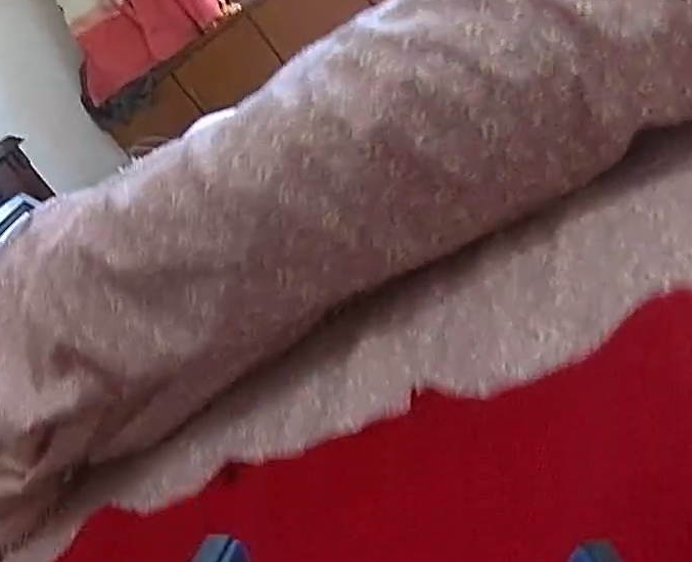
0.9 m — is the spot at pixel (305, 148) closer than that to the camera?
yes
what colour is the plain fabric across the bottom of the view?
It's bright red.
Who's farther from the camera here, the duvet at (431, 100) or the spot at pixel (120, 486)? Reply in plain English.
I think the spot at pixel (120, 486).
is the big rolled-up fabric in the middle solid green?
No, it's a patterned dusty pink.
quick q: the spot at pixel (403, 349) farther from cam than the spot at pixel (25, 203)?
no
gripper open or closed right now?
open, fingertips well apart
